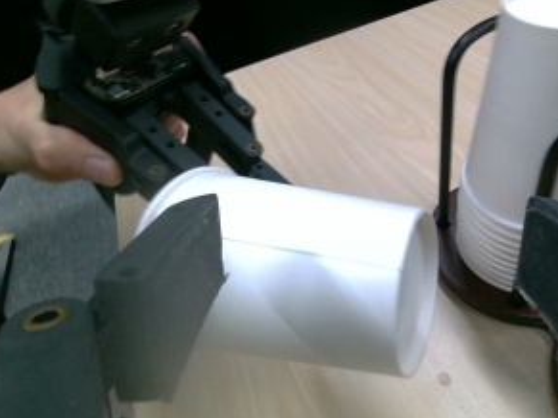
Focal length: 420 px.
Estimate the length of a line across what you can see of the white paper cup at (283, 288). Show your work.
Physical size: about 5.5 cm
Edge pixels: (273, 355), (299, 188)
Size in the image = sqrt((299 - 273)^2 + (355 - 188)^2) = 169 px
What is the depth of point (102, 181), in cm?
17.5
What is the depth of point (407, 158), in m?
0.332
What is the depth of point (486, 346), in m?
0.216
